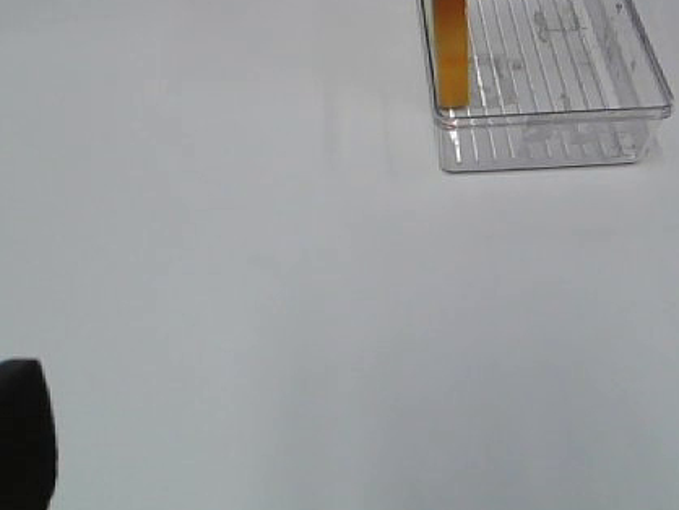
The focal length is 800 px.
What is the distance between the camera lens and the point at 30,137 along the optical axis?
510mm

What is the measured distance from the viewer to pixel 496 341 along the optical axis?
0.405 m

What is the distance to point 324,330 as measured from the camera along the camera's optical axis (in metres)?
0.415

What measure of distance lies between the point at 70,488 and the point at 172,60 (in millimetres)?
294

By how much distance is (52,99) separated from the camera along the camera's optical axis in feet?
1.738

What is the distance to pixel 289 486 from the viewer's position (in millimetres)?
368

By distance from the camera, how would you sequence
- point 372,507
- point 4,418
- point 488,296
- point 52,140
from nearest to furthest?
point 4,418, point 372,507, point 488,296, point 52,140

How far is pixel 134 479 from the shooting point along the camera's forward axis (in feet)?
1.229

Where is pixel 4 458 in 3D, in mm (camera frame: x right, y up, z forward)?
(-44, -27, 110)

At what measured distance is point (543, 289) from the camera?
0.423 meters

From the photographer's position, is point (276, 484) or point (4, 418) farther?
point (276, 484)

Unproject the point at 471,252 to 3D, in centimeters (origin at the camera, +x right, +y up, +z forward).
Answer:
(7.3, 0.1, 43.9)

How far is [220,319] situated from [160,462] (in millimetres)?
78

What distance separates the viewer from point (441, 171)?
18.76 inches

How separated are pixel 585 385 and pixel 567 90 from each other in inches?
8.39

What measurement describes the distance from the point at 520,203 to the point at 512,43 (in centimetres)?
14.5

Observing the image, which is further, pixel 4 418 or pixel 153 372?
pixel 153 372

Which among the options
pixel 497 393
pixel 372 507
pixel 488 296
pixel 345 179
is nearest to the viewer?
pixel 372 507

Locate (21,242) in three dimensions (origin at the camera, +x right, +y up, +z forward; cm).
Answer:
(-17.7, 0.7, 45.9)

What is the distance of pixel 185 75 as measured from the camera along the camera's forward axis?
1.768 feet

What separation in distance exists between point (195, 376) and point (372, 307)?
0.312ft

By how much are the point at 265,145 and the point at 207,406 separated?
175 mm

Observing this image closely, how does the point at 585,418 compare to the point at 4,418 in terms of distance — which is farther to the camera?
the point at 585,418
